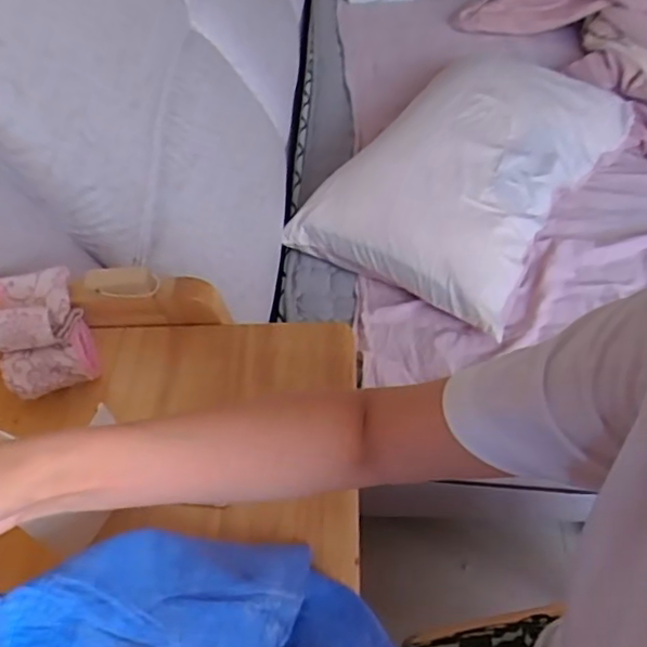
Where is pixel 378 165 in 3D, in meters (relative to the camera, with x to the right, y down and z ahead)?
(0.095, -0.271, 1.114)

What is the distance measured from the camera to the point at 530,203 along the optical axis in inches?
43.19

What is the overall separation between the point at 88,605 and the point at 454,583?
0.97m

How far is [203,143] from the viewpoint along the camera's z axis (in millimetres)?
886

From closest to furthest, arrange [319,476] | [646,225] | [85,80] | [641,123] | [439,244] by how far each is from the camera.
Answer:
[319,476]
[85,80]
[439,244]
[646,225]
[641,123]

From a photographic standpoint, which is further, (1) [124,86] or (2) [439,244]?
(2) [439,244]

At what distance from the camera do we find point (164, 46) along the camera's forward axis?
0.88 metres

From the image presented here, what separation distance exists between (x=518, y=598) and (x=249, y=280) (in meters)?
0.76

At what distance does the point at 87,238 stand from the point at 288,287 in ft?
1.44

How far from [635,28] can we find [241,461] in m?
1.52

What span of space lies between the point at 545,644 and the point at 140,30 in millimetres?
836

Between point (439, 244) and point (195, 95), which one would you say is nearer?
point (195, 95)

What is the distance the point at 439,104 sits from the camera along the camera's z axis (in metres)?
1.20

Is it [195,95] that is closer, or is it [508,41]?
[195,95]

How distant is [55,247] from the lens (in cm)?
72.3

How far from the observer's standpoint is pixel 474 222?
1024 millimetres

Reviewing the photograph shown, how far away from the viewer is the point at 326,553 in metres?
0.49

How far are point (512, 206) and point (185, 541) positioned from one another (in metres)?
0.81

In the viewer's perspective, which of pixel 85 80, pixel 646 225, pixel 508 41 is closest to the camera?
pixel 85 80

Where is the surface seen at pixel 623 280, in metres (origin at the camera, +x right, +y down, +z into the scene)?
(0.500, -0.072, 1.088)

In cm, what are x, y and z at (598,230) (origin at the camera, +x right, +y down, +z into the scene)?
(49.0, -16.6, 116.2)

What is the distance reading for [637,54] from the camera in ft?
4.72

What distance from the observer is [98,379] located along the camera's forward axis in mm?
579
